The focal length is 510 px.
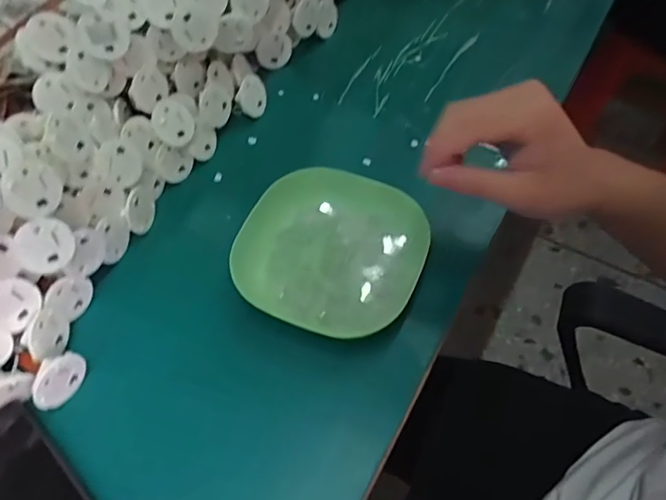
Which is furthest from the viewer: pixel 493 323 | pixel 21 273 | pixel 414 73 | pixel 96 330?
pixel 493 323

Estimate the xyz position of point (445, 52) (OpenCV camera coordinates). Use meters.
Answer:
(0.126, -0.220, 0.569)

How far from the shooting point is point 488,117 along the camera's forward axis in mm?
323

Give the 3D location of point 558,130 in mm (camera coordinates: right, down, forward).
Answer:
(138, -74, 314)

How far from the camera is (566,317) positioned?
1.956ft

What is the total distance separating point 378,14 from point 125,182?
41.0 cm

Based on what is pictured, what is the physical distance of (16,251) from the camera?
0.348 metres

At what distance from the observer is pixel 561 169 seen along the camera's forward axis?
311mm

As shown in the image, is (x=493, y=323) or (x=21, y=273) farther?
(x=493, y=323)

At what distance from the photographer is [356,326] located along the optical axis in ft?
1.227

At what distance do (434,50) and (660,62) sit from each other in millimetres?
572

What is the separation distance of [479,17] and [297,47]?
22.0 centimetres

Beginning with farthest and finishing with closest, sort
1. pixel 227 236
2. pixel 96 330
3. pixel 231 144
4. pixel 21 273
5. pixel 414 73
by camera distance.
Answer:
1. pixel 414 73
2. pixel 231 144
3. pixel 227 236
4. pixel 96 330
5. pixel 21 273

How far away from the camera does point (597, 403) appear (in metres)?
0.566

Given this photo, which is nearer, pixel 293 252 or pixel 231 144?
pixel 293 252

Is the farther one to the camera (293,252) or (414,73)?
(414,73)

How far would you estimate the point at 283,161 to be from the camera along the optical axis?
0.498 meters

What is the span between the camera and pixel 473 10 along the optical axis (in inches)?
23.81

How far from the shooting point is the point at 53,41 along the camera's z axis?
1.388ft

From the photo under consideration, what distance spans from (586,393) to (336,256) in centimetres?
35.9

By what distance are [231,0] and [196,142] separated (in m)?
0.127

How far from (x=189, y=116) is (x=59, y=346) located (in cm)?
22.2

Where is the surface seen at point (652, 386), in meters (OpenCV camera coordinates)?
(0.688, 0.294, 1.100)
